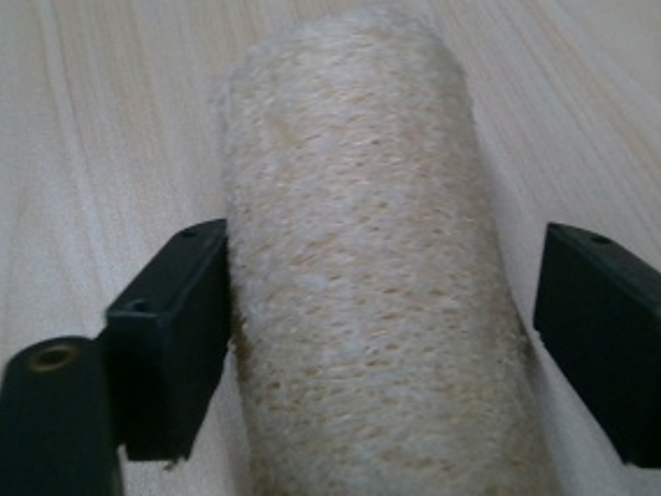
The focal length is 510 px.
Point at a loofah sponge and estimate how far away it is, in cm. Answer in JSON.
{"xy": [389, 411], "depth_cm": 6.2}
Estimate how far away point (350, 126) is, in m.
0.075
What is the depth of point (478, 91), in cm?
13.5
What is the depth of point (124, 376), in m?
0.063
